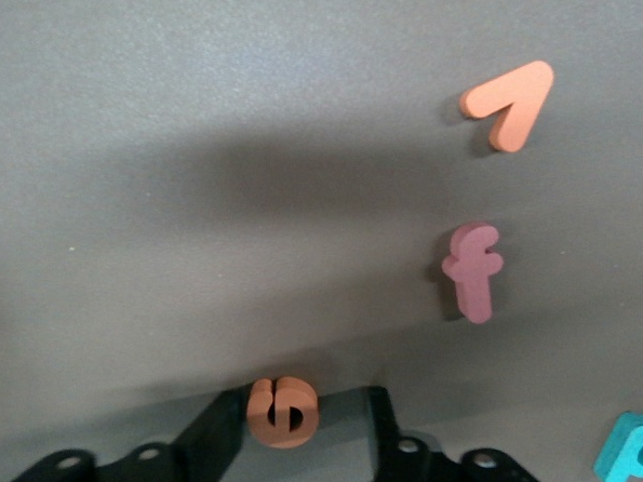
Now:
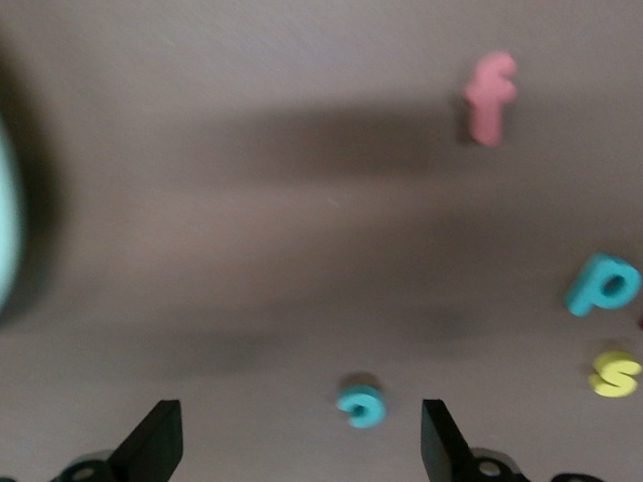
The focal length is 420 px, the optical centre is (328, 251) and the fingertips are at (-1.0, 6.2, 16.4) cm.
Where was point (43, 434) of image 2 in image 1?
out of view
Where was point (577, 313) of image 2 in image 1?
out of view
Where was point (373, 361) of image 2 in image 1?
out of view
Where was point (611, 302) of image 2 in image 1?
out of view
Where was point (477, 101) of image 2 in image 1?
[461, 277]
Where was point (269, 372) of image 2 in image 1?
out of view
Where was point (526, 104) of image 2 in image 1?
[517, 271]
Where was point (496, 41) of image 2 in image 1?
[471, 208]
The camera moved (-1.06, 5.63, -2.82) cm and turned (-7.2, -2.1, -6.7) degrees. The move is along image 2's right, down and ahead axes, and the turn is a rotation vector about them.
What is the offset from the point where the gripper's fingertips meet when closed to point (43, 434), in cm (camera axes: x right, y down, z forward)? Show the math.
In image 1: out of view, so can't triangulate
Depth: about 24.7 cm
Right of the camera: about -17.0 cm
Down from the camera: about 10.9 cm
From the fingertips = (right, down, depth) - fingertips = (-17.0, 10.9, 24.7) - (-1.0, 6.2, 16.4) = (-16.0, 4.7, 8.3) cm
If I closed now, would that point be between the fingertips? no
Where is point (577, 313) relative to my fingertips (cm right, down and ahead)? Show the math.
In image 1: out of view, so can't triangulate
Depth: about 20.3 cm
Right of the camera: about 12.2 cm
Down from the camera: about 3.1 cm
From the fingertips = (right, down, depth) - fingertips = (12.2, 3.1, 20.3) - (-1.0, 6.2, 16.4) = (13.2, -3.1, 3.9) cm
If I closed now, would that point be between the fingertips? no
